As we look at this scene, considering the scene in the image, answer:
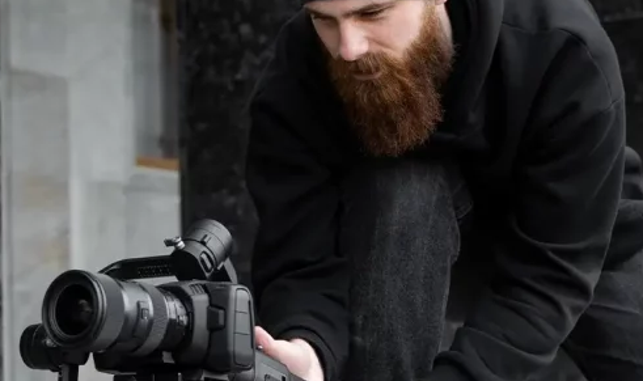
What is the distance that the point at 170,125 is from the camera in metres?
10.5

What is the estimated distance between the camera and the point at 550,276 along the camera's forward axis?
284 cm

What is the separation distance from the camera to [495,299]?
284 cm

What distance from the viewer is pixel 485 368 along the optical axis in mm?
2715

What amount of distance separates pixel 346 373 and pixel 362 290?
0.52 ft

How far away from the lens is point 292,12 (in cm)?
594

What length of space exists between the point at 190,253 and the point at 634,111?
20.5 ft

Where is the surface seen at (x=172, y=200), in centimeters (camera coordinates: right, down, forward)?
(-96, 7, 1030)

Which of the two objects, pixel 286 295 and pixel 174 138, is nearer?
pixel 286 295

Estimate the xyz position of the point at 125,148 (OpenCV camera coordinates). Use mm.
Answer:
(-1222, -261, 9982)

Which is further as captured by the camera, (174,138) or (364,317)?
(174,138)

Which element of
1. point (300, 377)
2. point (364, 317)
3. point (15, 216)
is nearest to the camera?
point (300, 377)

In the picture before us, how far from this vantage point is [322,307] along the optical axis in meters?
2.92

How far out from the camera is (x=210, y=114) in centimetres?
616

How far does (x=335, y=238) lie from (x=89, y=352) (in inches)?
42.9

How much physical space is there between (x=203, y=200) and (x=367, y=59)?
3.47 m

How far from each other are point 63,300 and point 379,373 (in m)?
1.02

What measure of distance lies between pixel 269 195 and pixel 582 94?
2.01 feet

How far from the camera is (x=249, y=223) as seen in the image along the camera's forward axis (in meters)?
6.03

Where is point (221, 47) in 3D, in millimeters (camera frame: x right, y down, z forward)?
(-380, -545, 6123)

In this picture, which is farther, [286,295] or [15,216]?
[15,216]

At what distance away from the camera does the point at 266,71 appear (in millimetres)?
3093

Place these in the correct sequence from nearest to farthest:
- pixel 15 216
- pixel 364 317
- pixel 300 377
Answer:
pixel 300 377 → pixel 364 317 → pixel 15 216
